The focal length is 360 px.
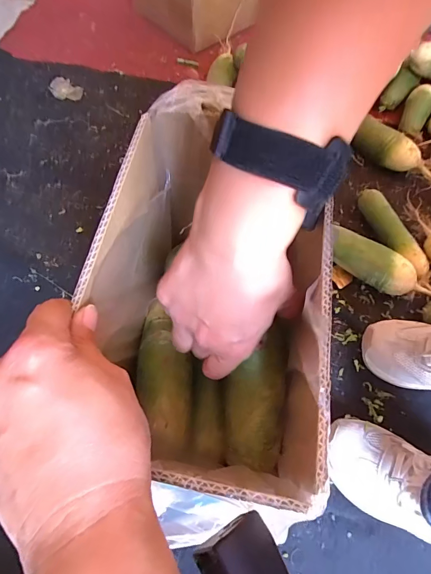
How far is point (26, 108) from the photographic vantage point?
0.804 metres

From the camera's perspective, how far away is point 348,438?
0.487m

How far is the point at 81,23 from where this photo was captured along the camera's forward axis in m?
0.983

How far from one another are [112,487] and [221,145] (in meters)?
0.156

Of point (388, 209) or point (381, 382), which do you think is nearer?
point (381, 382)

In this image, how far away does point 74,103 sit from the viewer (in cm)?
82.7

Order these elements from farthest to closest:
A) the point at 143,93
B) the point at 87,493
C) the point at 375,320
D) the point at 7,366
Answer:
the point at 143,93 → the point at 375,320 → the point at 7,366 → the point at 87,493

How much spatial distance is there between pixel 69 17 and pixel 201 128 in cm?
99.4

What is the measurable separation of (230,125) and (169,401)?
200 millimetres

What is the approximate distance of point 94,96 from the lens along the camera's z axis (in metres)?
0.836

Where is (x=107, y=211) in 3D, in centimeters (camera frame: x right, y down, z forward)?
(-8.2, -5.8, 27.7)

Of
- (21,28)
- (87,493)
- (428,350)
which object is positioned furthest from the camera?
(21,28)

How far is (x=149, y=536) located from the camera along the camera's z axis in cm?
12.8

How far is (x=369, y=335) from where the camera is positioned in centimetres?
56.1

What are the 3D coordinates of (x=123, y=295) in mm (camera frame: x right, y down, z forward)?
(-83, 7, 329)

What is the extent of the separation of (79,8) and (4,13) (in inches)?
8.88

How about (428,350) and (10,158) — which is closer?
(428,350)

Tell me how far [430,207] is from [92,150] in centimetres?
67.4

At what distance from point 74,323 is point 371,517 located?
49.0cm

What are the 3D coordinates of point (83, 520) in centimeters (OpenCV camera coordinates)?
(-4.6, 8.1, 12.6)

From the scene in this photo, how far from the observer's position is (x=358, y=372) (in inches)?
22.29

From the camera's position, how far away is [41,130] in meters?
0.785

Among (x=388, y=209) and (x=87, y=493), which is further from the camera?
(x=388, y=209)
